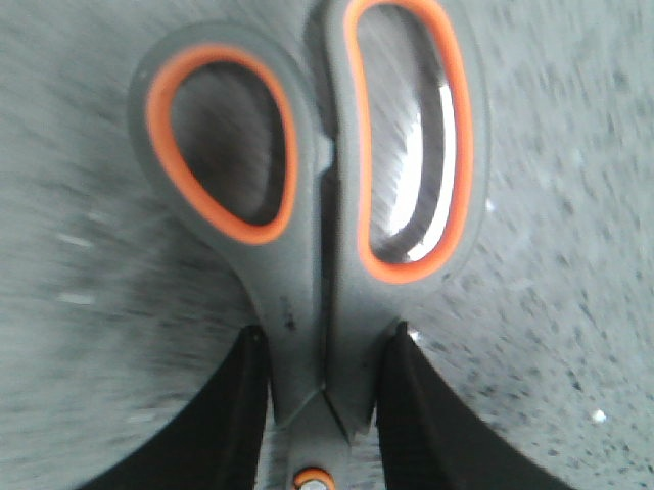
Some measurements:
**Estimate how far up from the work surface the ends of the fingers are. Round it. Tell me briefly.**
The tips are 2 cm up.

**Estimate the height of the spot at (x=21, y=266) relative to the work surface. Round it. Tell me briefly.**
It's 0 cm up.

